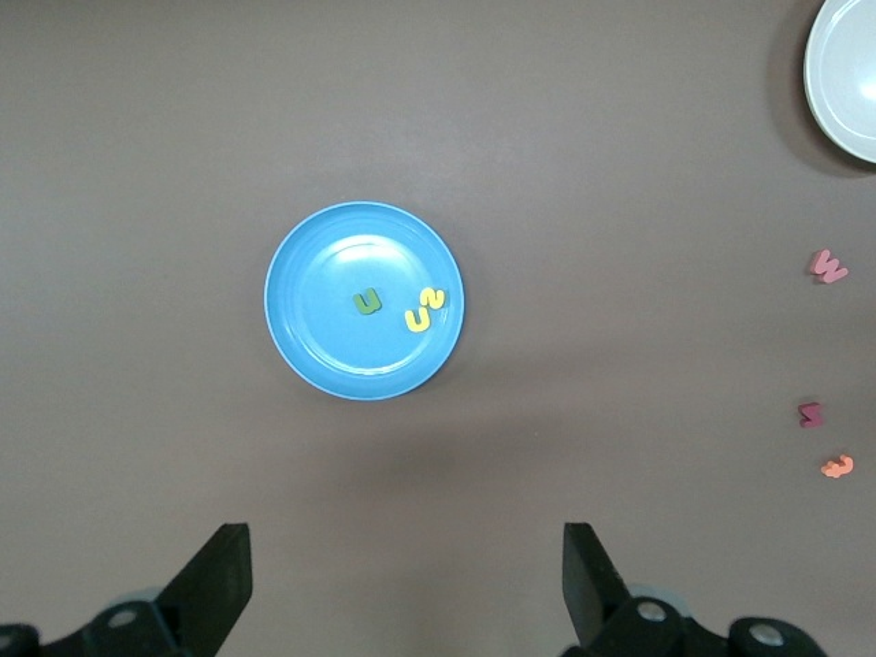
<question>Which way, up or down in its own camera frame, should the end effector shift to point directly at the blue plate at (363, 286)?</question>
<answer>Shift up.</answer>
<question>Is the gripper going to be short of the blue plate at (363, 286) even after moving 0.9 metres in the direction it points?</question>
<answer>No</answer>
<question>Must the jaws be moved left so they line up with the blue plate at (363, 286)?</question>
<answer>Yes</answer>
